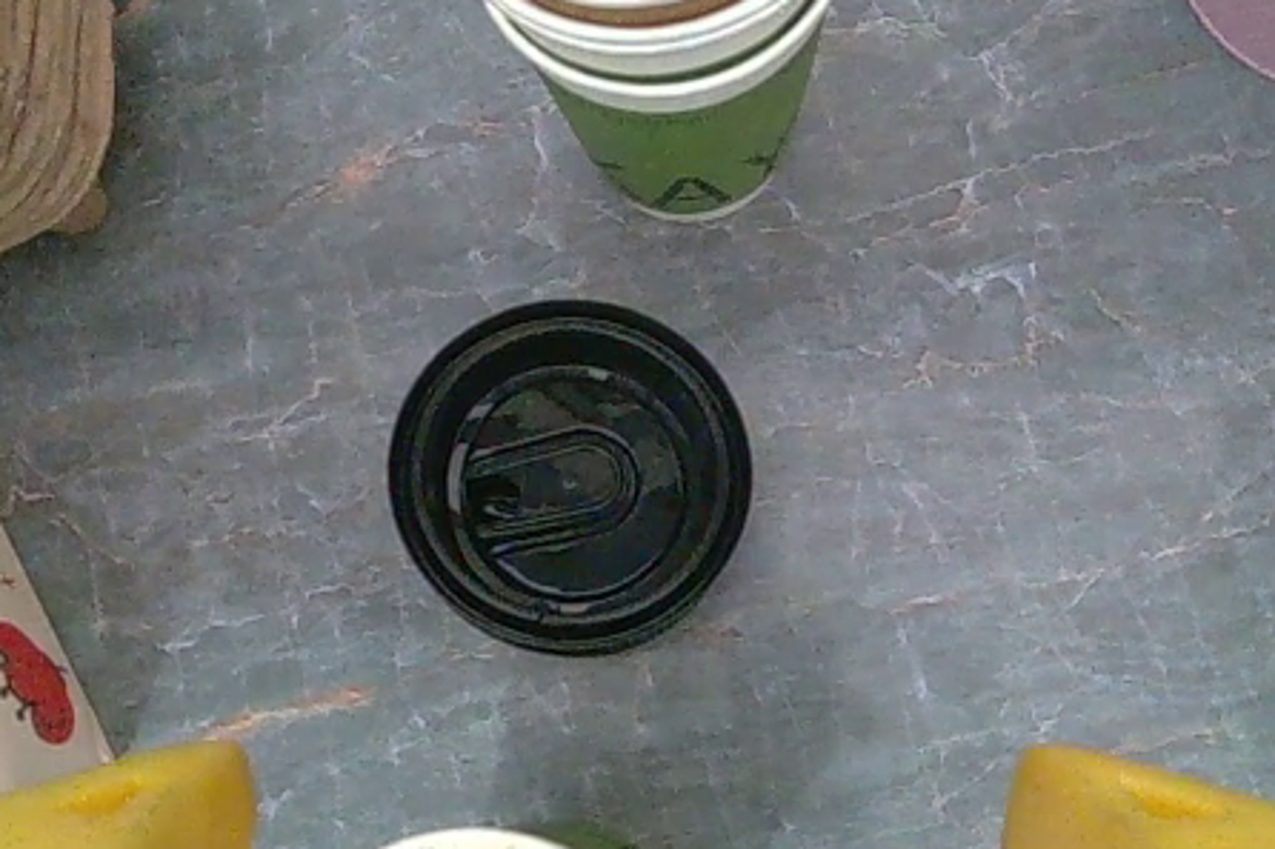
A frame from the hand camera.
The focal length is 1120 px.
Input: Could you tell me the width of the black lid?
(1) 208 mm
(2) 90 mm
(3) 137 mm
(4) 59 mm
Output: (2)
Input: Give the 3D distance separating the lidless green cup located at (x=690, y=147) and the black lid located at (x=570, y=458).
(1) 88 mm
(2) 26 mm
(3) 58 mm
(4) 39 mm
Output: (1)
Input: How far away from the viewer does the lidless green cup located at (x=690, y=147) sit?
(1) 605 mm
(2) 283 mm
(3) 132 mm
Output: (2)
